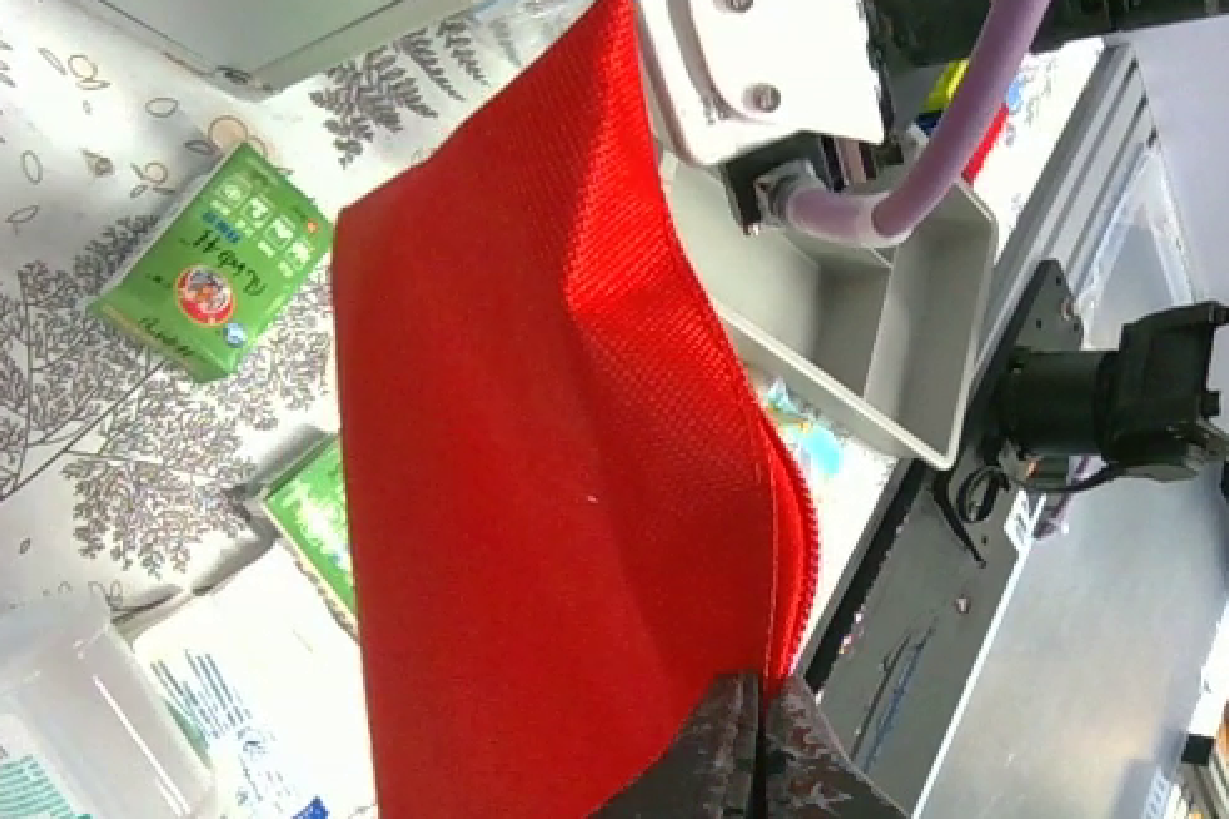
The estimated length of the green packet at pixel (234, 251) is 60 mm.
